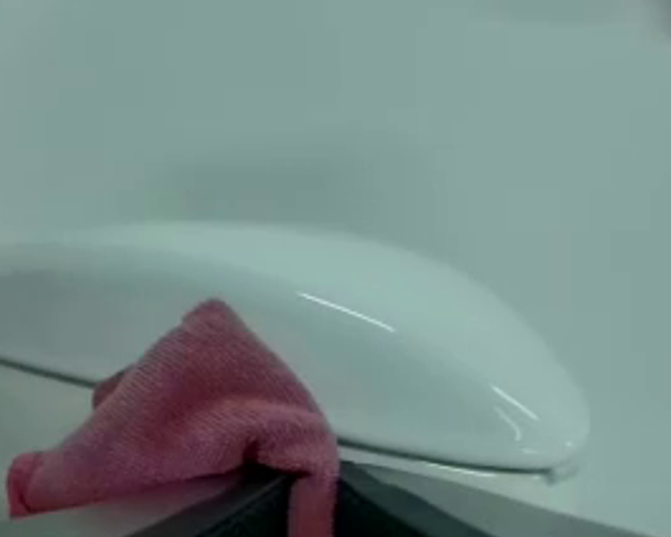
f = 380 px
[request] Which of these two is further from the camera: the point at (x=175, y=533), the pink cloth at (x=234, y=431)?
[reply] pink cloth at (x=234, y=431)
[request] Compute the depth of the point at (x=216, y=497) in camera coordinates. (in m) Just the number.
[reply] 0.082
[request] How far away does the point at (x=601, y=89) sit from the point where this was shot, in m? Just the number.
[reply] 0.318
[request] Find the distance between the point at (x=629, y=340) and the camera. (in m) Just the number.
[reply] 0.357
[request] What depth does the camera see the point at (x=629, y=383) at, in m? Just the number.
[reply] 0.364
